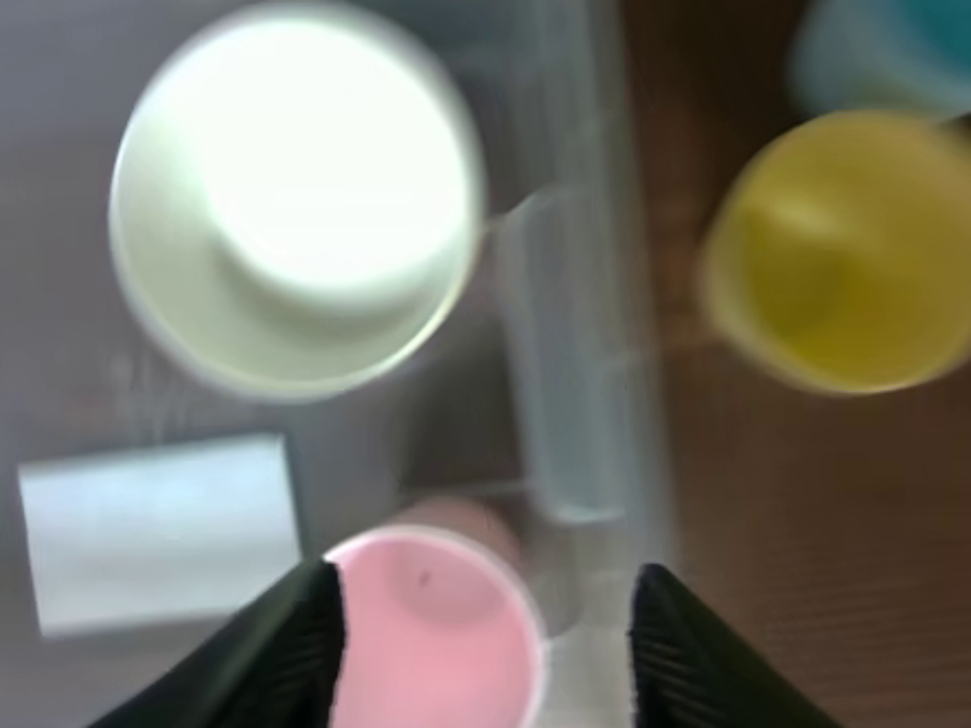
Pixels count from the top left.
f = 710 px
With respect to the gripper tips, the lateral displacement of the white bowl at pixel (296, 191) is 2.8 inches to the left.
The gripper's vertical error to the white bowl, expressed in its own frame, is 0.6 inches up.
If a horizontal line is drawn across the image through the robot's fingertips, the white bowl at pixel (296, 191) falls above it.
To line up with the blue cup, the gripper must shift right.
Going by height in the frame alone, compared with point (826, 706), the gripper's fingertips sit higher.
